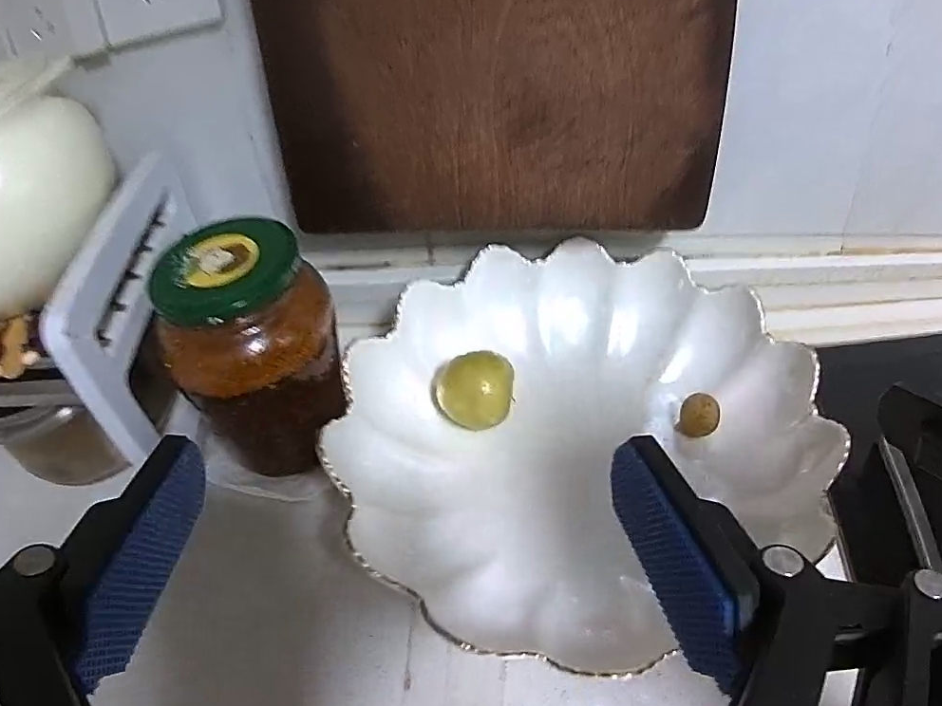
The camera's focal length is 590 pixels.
depth to the yellow-green round fruit located at 474,386 (millimetres) = 332
measured distance the green lid located at 232,267 to the jar located at 248,313 (millimetres) = 29
the jar located at 248,313 aperture needed (millimetres) = 92
